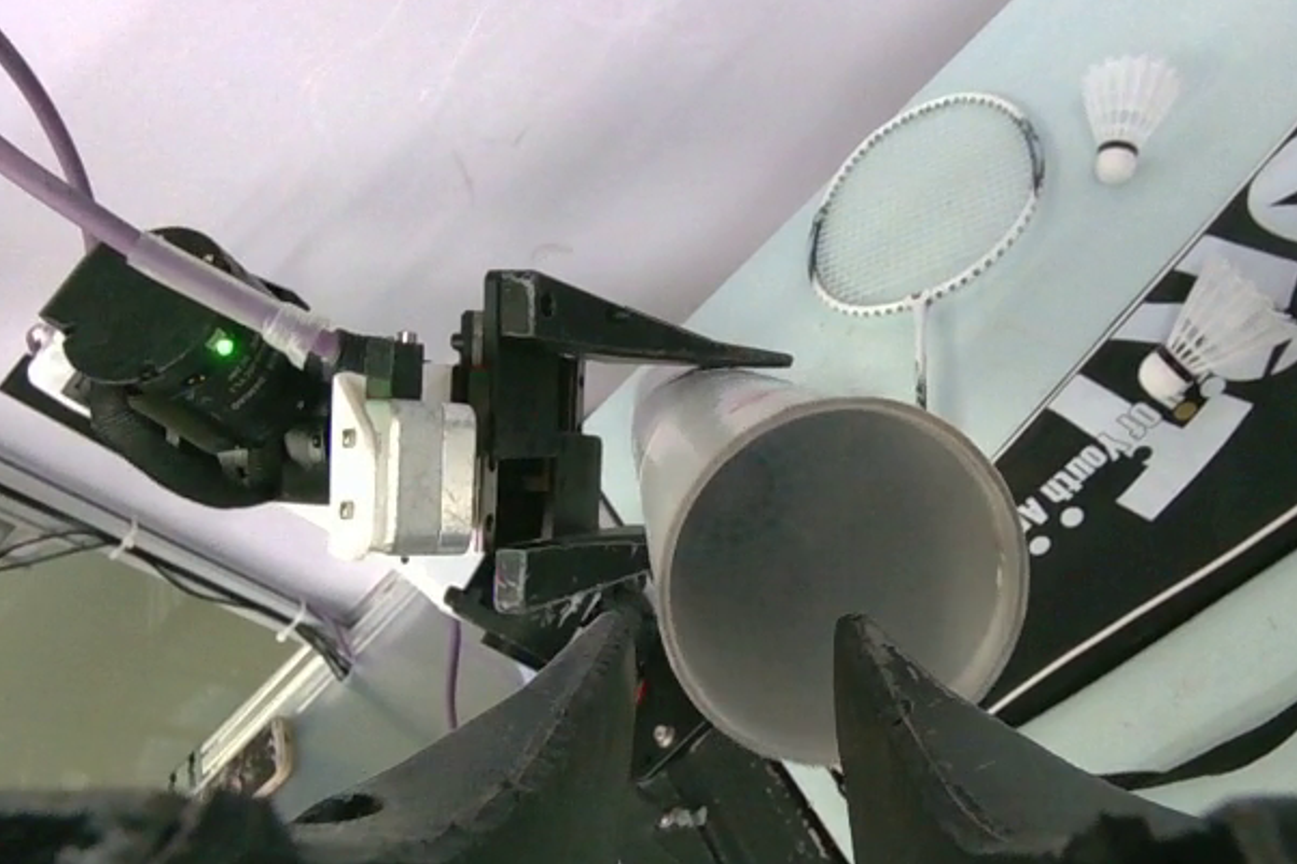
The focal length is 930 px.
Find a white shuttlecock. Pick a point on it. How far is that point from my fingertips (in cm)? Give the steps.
Where the fingertips would meet: at (731, 628), depth ≈ 14.9 cm
White shuttlecock: at (1130, 85), depth ≈ 61.9 cm
Forward = object depth − fingertip depth = 61.9 − 14.9 = 47.0 cm
Right of the fingertips ≈ 26.5 cm
Down from the fingertips ≈ -30.8 cm
Total distance = √(forward² + right² + down²) = √(47.0² + 26.5² + (-30.8)²) = 62.1 cm
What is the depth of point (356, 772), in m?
0.791
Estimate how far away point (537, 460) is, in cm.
34.2
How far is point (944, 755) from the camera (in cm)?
8.6
